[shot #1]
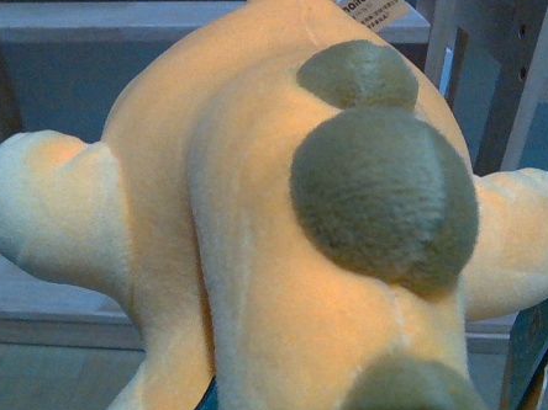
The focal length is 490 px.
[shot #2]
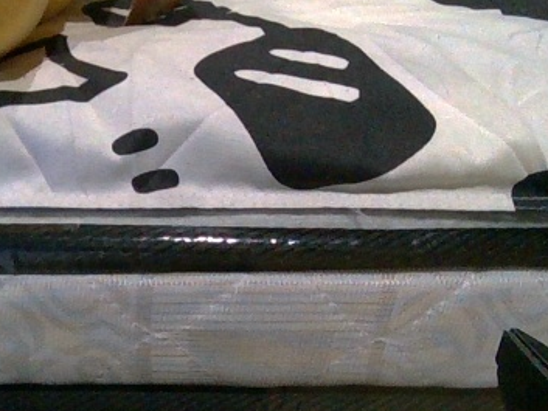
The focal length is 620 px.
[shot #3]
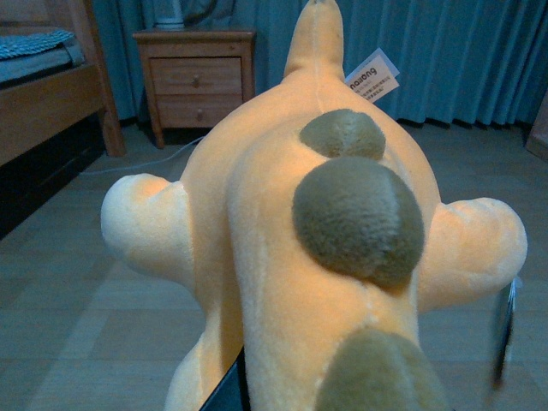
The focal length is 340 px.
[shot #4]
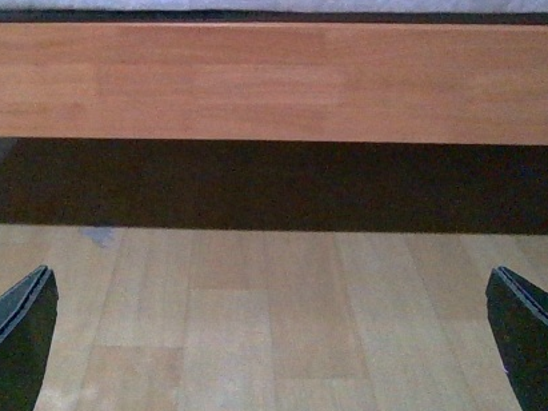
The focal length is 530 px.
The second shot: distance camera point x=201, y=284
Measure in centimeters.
Approx. 21 centimeters
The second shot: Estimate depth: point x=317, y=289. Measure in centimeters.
Approx. 22 centimeters
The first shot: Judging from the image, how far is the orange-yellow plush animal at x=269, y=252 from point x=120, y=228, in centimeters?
Approx. 7 centimeters
